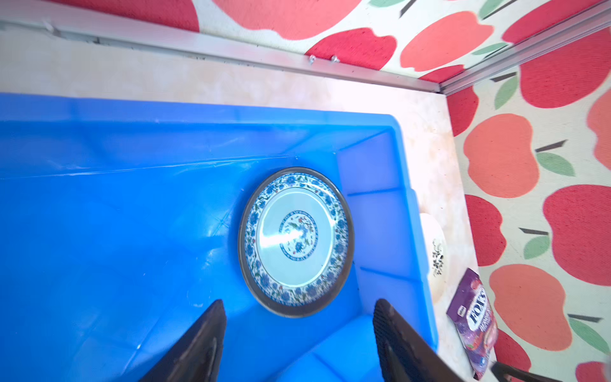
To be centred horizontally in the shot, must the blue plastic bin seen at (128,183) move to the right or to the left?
right
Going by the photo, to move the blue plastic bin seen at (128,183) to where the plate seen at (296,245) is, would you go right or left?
right
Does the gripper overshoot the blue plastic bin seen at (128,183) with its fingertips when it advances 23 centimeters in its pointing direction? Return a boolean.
true
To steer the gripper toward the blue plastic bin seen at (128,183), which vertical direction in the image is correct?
up
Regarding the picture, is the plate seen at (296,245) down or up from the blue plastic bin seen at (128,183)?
down
